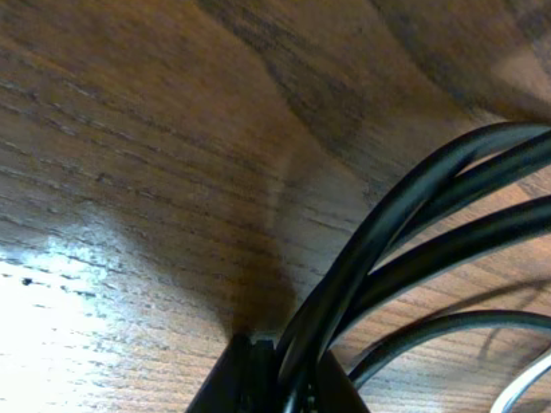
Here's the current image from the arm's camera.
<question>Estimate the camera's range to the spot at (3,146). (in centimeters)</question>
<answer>Approx. 5.5 cm.</answer>
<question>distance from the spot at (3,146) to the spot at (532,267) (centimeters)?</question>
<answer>Approx. 12.1 cm.</answer>
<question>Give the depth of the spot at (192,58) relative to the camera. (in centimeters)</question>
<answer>Approx. 5.5 cm.</answer>
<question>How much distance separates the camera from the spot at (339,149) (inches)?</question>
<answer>Approx. 2.8 in.</answer>
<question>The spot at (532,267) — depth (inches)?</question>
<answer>Approx. 4.5 in.</answer>
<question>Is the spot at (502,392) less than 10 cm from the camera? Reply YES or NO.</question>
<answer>NO.</answer>
